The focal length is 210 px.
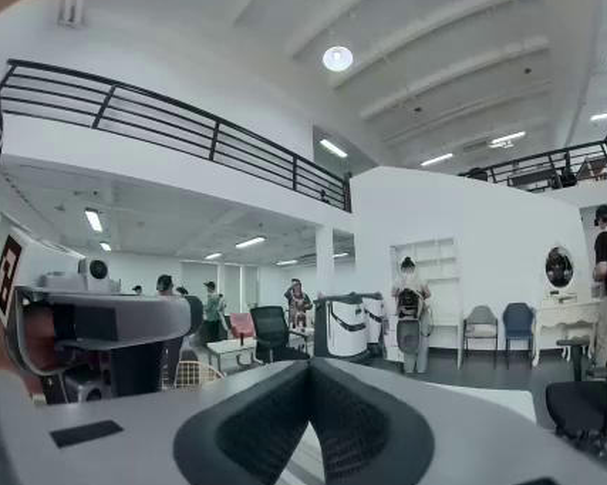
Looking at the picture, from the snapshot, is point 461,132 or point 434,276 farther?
point 461,132

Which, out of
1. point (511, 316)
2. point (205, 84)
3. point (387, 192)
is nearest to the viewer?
point (511, 316)

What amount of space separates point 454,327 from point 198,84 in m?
5.012

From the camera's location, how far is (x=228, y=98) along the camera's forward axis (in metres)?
2.864

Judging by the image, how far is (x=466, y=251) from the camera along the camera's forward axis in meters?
2.568

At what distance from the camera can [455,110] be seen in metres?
3.608

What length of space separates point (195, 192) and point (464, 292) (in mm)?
3716

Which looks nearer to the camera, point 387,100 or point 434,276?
point 434,276

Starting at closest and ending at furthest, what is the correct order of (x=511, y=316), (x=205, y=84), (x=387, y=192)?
(x=511, y=316), (x=205, y=84), (x=387, y=192)

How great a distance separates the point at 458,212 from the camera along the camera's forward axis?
2.733 metres

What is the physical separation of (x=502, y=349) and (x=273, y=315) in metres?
3.083

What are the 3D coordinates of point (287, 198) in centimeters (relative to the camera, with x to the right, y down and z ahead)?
(-23.8, -66.5, 321.3)

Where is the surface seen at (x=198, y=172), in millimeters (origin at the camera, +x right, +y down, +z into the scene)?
(-1259, -837, 2401)

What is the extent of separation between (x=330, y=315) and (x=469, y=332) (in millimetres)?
1949

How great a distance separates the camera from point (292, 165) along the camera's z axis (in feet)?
11.743

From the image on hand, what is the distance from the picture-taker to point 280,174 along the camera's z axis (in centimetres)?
337.6

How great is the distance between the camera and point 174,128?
228.0 cm

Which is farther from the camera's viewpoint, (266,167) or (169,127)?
(266,167)

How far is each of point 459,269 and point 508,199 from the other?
126.1 centimetres

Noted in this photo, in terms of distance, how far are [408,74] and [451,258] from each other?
3612 mm

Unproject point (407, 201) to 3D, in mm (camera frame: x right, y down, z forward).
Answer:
(1700, -694, 3291)

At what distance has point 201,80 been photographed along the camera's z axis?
8.468 ft

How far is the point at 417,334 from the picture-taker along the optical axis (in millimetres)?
2204
